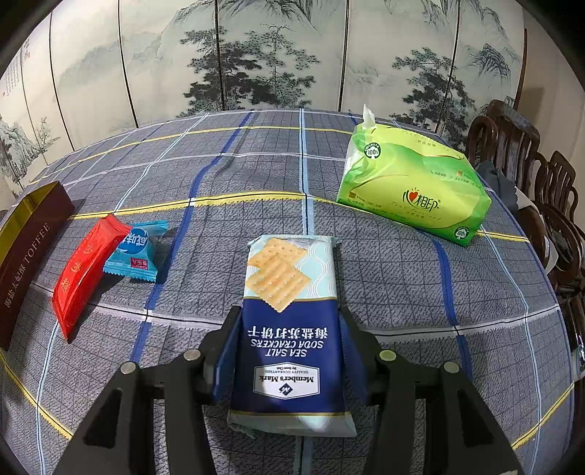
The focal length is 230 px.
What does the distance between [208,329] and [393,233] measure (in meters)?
0.150

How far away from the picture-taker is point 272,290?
120 millimetres

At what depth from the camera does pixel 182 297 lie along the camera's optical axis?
0.131 meters

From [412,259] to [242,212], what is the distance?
0.140m

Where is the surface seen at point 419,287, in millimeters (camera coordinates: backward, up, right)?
(-136, -24, 91)

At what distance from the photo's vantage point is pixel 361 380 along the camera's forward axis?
6.8cm

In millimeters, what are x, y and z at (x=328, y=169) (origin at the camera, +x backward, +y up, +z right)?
(-233, 92, 45)

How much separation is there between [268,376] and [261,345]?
0.016 m

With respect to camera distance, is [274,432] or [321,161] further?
[321,161]

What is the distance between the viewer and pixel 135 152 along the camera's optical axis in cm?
29.8

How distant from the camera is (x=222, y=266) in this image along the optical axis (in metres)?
0.147

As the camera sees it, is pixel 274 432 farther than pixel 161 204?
No

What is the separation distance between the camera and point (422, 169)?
146 mm

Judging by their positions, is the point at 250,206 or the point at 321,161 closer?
the point at 250,206

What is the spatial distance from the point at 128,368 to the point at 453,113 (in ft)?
4.164

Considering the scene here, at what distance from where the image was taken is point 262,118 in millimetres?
357

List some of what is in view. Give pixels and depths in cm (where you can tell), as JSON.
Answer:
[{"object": "blue plaid cloth", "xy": [384, 277], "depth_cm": 14.2}, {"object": "toffee box", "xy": [26, 255]}, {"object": "green tissue pack", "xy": [413, 186], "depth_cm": 14.8}, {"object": "small light-blue packet", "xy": [136, 251], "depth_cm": 13.0}, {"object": "red packet", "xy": [85, 270]}, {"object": "painted folding screen", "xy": [255, 54]}]

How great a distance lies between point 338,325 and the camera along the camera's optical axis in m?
0.106
